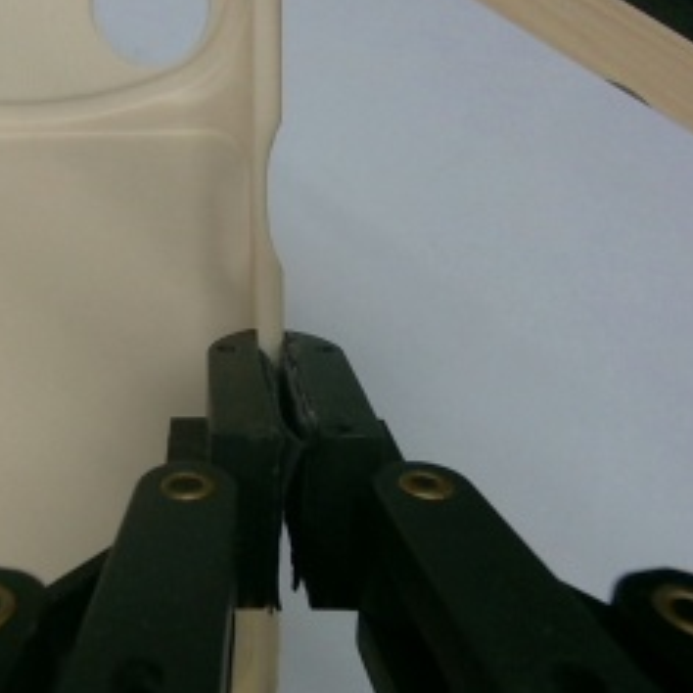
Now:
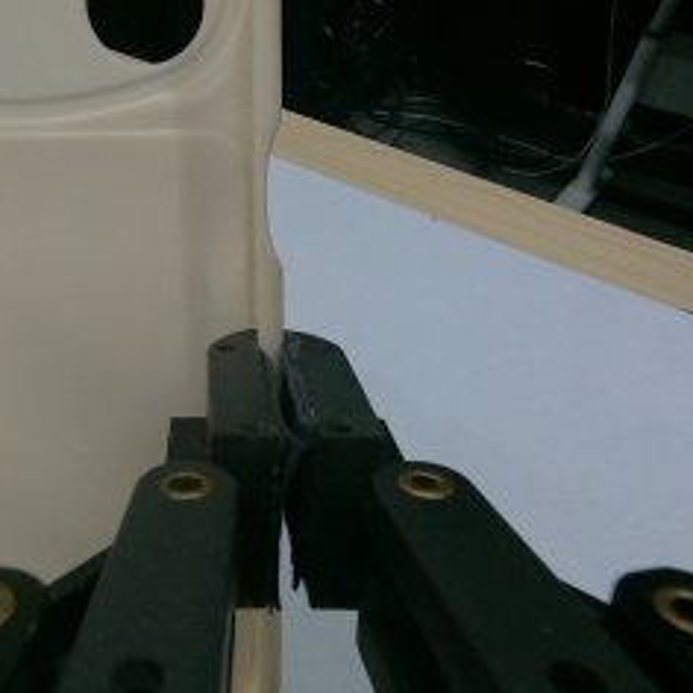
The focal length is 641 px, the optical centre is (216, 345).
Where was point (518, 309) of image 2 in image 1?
[431, 57]
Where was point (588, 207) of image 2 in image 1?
out of view
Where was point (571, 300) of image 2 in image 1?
[491, 54]
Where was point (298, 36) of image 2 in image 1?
out of view
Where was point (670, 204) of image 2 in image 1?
out of view
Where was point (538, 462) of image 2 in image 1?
[397, 217]
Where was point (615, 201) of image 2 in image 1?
out of view
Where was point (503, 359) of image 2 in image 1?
[397, 110]
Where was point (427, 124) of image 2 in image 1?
out of view
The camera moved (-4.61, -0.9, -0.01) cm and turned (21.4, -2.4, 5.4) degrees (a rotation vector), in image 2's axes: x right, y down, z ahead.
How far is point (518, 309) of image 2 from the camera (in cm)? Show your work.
Same point in image 1: (431, 57)
Lens distortion: small
Without the rotation = (431, 57) rotated by (-21.4, 2.4, -5.4) degrees = (425, 293)
Shift in x = 425 - 518 = -93 px
Pixels from centre = 425 - 216 = 209 px
Depth = (focal length * move right - pixels from centre * move ahead) / shift = (641 * (-4.61) - 209 * (-0.01)) / (-93) = (-2955.01 - (-2.09)) / (-93) = -2952.92 / (-93) = 31.8 cm
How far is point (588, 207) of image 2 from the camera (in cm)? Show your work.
Same point in image 1: out of view, so can't triangulate
Depth: about 149.9 cm
